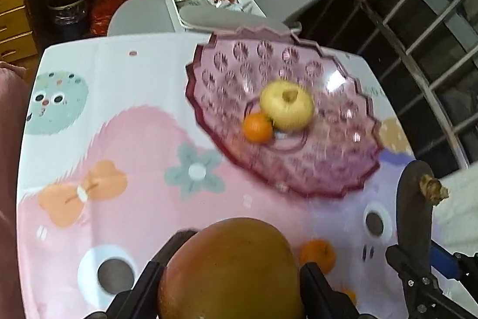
From where this photo was taken, how far away is the small orange? Give it in millimetres. Answer in JSON. Answer: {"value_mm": 319}
For my lab report, what is the width of the small orange? Give it in millimetres. Answer in JSON. Answer: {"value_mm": 40}
From the camera, how far is the yellow apple? Give it in millimetres. Answer in JSON. Answer: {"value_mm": 316}
What's the camera depth reading for the mango? Give it in millimetres. Answer in JSON. Answer: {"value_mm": 78}
Work out which of the blackened banana and the tabletop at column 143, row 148 is closer to the camera. Answer in JSON. Answer: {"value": "blackened banana"}
